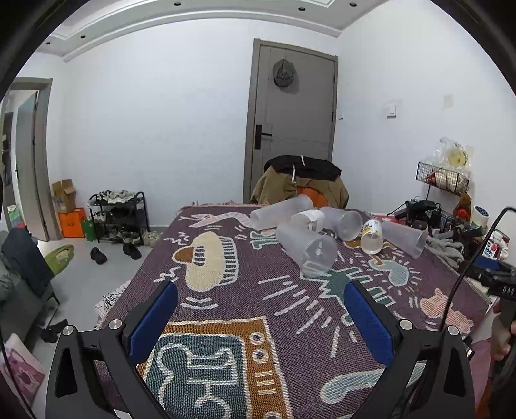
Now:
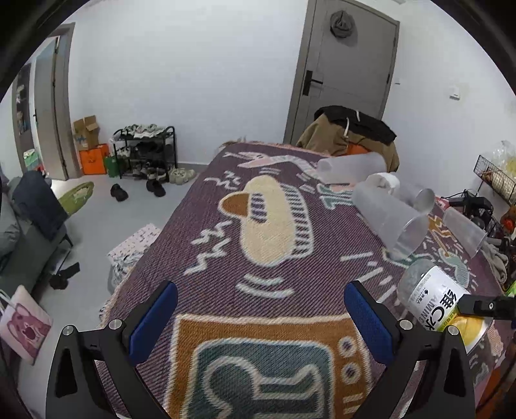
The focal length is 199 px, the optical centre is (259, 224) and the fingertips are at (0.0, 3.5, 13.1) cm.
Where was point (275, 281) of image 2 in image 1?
[206, 299]
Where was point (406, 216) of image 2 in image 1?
[307, 240]
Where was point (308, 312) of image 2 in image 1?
[227, 317]
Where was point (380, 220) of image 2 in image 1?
[291, 248]
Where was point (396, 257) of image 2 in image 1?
[313, 275]
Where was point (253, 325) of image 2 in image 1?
[190, 325]
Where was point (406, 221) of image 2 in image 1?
[306, 244]
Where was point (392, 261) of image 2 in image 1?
[309, 278]
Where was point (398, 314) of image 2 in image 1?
[308, 316]
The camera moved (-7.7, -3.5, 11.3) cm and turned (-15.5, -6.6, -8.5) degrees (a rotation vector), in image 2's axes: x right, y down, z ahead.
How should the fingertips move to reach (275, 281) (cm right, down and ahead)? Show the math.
In image 1: (206, 299)
Lens distortion: too large to triangulate
Estimated depth: about 20.8 cm
Right of the camera: about 1.8 cm
Down from the camera: about 6.2 cm
From the fingertips = (right, down, depth) - fingertips = (1.8, 6.2, 20.8) - (0.0, 3.5, 13.1) = (1.8, 2.7, 7.7) cm
Would closing now pinch that exact spot? no
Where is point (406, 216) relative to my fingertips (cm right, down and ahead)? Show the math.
In image 1: (307, 240)
Lens distortion: too large to triangulate
Estimated depth: about 22.0 cm
Right of the camera: about 20.3 cm
Down from the camera: about -1.1 cm
From the fingertips = (right, down, depth) - fingertips = (20.3, -1.1, 22.0) - (0.0, 3.5, 13.1) = (20.3, -4.6, 8.9) cm
Would closing now pinch that exact spot? no
